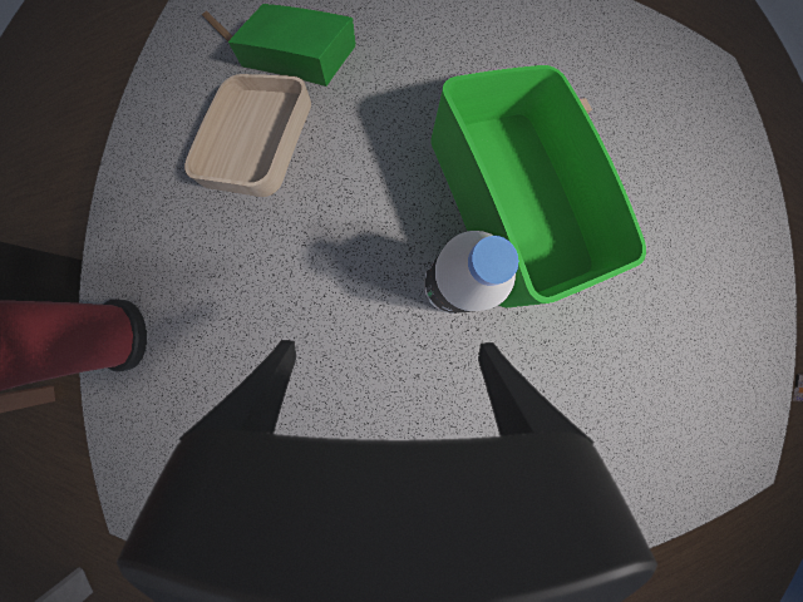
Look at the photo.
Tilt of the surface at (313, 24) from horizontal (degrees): 0
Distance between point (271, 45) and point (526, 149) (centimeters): 32.6
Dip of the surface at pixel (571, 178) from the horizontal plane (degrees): 90
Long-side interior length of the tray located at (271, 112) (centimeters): 13.6
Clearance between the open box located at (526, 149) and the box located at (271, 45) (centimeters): 14.7
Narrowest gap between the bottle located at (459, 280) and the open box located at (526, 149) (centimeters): 0.5
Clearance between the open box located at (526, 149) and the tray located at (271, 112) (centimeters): 14.9
